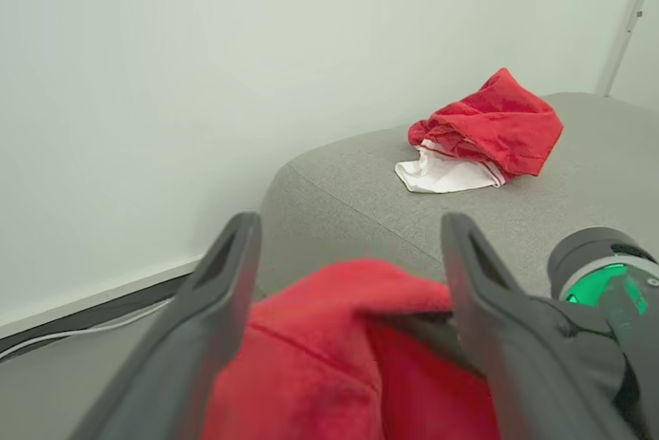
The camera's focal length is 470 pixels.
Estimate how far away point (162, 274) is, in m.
0.738
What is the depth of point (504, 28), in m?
1.079
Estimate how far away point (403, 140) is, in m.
0.661
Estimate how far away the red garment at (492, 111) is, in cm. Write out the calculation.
Actual size ≈ 11.4 cm
Edge pixels: (473, 161), (508, 72)
Size in pixels = √((508 − 473)² + (161 − 72)²) = 96 px
Distance = focal length × actual size ÷ size in pixels = 470 × 11.4 ÷ 96 = 55.8 cm
